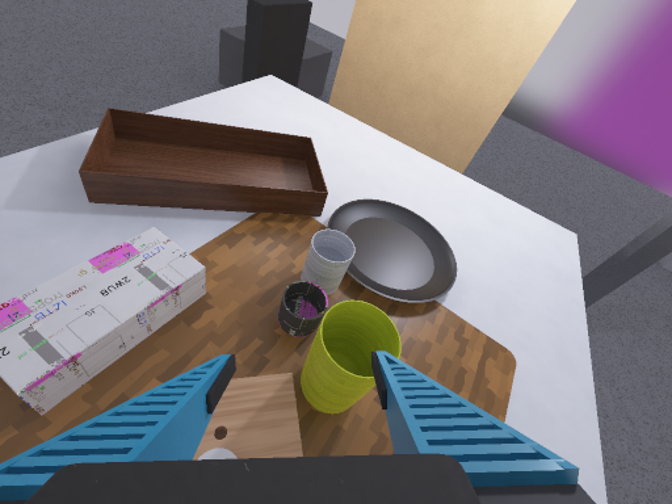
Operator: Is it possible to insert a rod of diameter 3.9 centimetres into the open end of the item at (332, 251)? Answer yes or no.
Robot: yes
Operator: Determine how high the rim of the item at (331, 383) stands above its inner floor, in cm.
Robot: about 10.5 centimetres
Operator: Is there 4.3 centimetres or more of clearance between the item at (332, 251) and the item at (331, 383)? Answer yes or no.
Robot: yes
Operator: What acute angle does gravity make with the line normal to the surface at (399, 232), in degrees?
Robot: about 0 deg
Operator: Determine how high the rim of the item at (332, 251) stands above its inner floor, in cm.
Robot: about 7.0 centimetres
